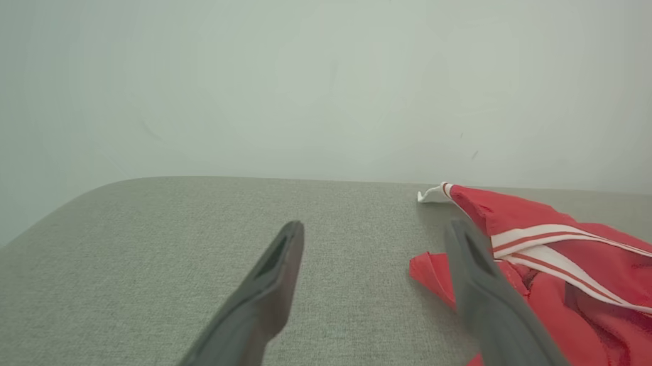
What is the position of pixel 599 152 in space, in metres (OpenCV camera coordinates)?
(0.535, -0.064, 0.621)

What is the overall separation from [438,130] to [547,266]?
0.419 m

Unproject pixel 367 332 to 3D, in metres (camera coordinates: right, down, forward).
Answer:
(0.029, 0.105, 0.232)

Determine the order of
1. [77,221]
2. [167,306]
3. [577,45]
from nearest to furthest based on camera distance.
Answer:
[167,306] → [77,221] → [577,45]

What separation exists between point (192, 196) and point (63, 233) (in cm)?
13.0

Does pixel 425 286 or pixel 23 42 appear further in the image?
pixel 23 42

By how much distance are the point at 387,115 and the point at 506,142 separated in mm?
232

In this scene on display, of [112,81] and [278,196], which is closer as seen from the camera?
[278,196]

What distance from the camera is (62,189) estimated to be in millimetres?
697

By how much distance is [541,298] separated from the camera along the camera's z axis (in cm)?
21.0

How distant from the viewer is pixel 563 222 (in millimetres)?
264

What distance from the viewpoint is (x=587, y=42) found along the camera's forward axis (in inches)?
21.88

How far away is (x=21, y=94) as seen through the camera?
0.640m

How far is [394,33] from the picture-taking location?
1.875ft

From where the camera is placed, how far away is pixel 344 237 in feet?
1.104

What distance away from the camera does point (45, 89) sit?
63.5 cm

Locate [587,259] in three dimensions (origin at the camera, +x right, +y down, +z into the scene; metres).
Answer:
(0.198, 0.057, 0.233)

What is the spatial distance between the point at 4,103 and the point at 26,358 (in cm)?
60.1

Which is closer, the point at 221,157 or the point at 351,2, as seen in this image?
the point at 351,2

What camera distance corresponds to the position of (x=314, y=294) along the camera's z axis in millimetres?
266

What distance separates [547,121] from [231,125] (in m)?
0.573

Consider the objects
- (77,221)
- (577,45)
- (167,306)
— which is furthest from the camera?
(577,45)

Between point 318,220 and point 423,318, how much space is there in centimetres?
16.4
